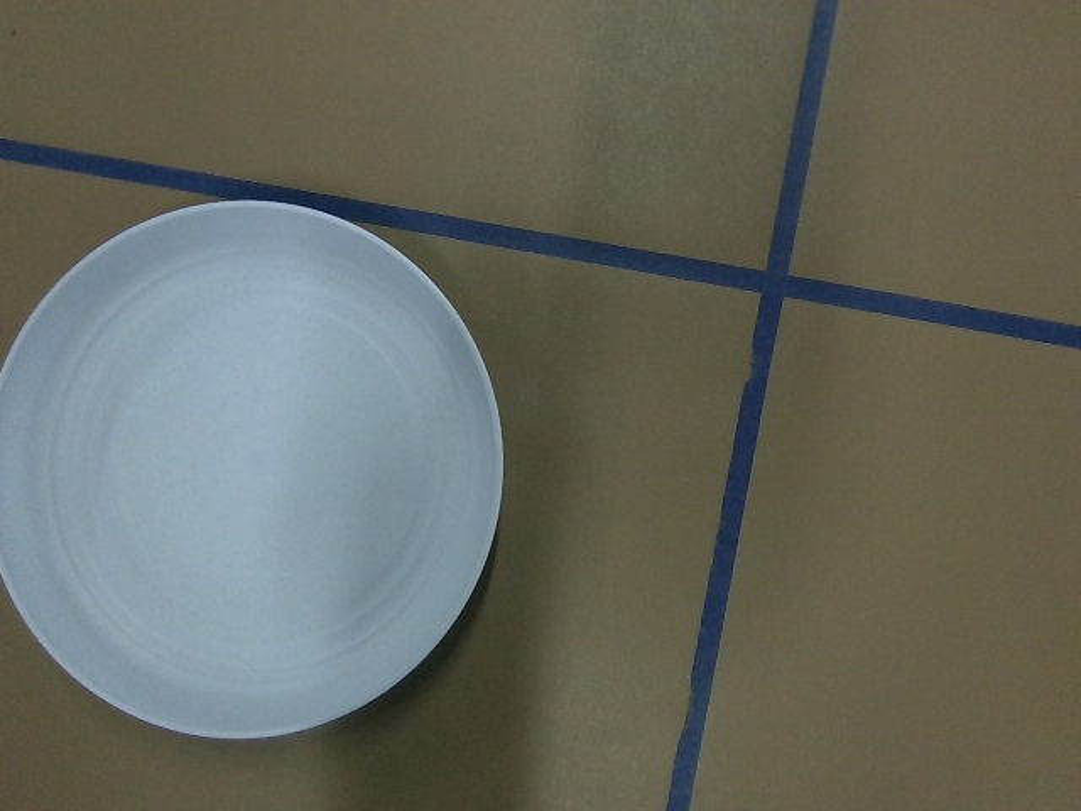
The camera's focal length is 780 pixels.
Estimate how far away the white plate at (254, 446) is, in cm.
33.2
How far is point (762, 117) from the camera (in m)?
0.36
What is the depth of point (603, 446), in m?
0.35
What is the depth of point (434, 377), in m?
0.35
